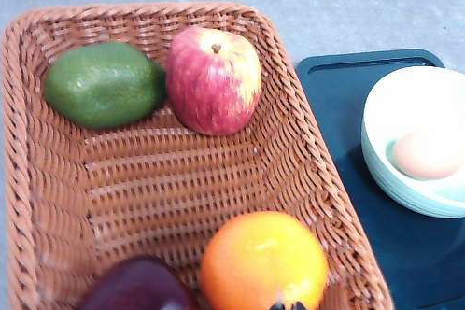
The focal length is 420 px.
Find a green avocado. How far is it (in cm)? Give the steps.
Position in the image: (104, 83)
Edges: (100, 42), (108, 127)
Apparent size = sqrt((108 - 100)**2 + (127 - 42)**2) = 85 px
Physical size ~ 5.8 cm
Depth = focal length * physical size / apparent size = 420 * 5.8 / 85 = 28.7 cm
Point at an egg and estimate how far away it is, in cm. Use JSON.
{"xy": [429, 154], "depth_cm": 37.2}
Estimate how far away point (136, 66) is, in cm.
30.5
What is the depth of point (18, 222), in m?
0.233
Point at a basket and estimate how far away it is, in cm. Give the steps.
Position in the image: (36, 224)
Edges: (7, 225), (351, 205)
Apparent size = sqrt((351 - 7)**2 + (225 - 205)**2) = 345 px
Physical size ~ 20.2 cm
Depth = focal length * physical size / apparent size = 420 * 20.2 / 345 = 24.6 cm
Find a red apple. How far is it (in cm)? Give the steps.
Position in the image: (214, 79)
Edges: (213, 29), (213, 134)
Apparent size = 134 - 29 = 105 px
Physical size ~ 7.7 cm
Depth = focal length * physical size / apparent size = 420 * 7.7 / 105 = 30.8 cm
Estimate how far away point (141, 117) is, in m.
0.324
